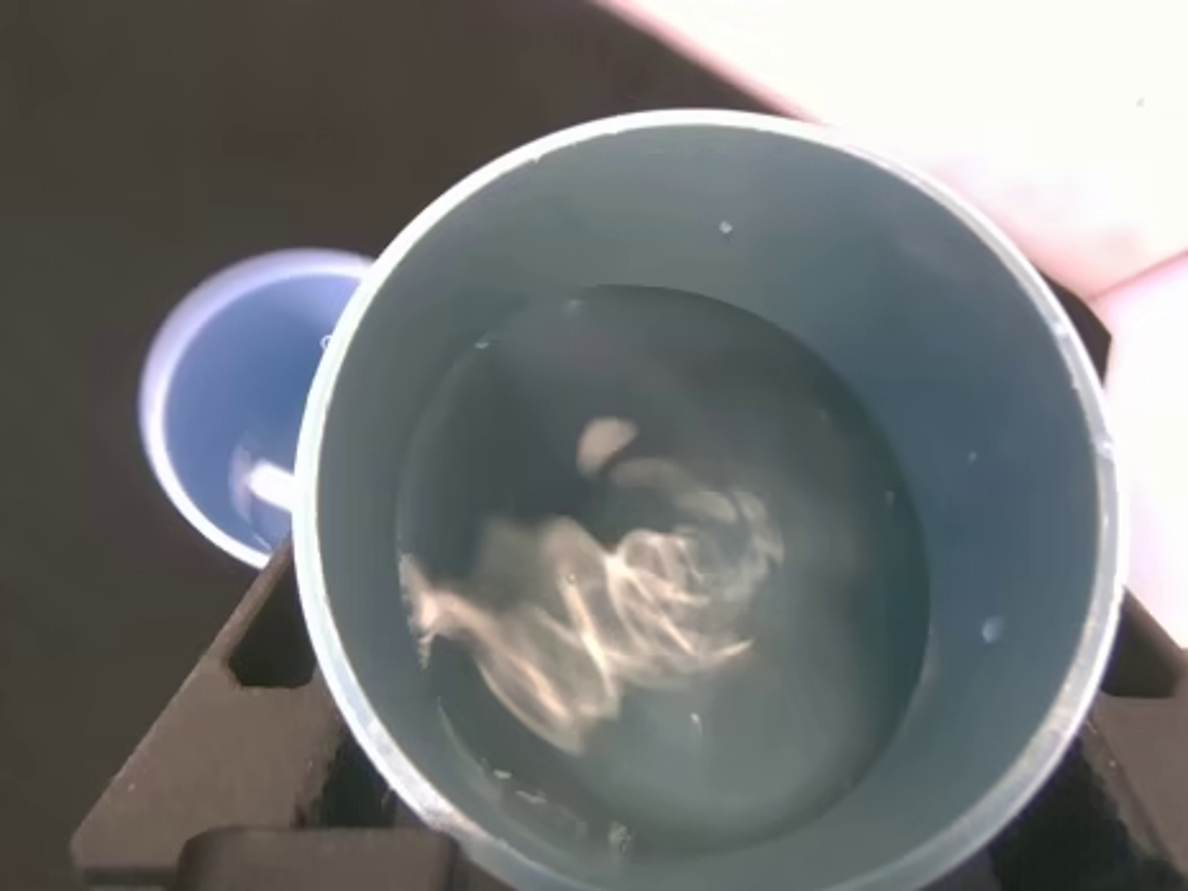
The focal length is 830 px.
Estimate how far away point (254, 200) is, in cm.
30.6
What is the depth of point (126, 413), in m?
0.28
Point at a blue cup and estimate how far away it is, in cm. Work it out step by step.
Location: (239, 344)
Opposite edges: (192, 525), (276, 251)
Size in pixels = √((276 − 192)² + (525 − 251)²) = 287 px
Real size ≈ 6.9 cm
Distance = focal length × real size ÷ size in pixels = 830 × 6.9 ÷ 287 = 20.0 cm
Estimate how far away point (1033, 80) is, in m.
0.36
